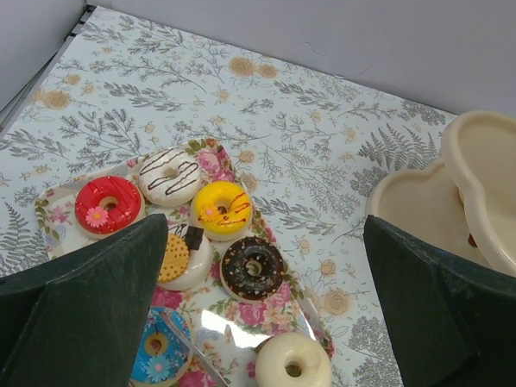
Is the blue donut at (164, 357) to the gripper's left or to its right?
left
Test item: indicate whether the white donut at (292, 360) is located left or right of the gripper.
right
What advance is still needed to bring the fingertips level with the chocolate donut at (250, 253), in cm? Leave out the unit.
8.7
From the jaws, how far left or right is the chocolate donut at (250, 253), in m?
left 0.019
